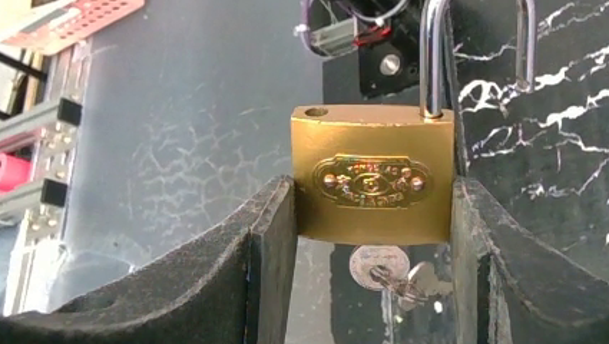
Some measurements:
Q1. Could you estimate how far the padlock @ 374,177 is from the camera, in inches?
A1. 5.5 in

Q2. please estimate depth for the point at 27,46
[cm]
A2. 89.4 cm

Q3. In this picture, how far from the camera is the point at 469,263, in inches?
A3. 3.7 in

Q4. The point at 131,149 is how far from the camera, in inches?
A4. 29.7 in

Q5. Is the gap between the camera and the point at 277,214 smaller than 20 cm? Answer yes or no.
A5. yes

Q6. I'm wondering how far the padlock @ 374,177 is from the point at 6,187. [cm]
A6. 83.2 cm

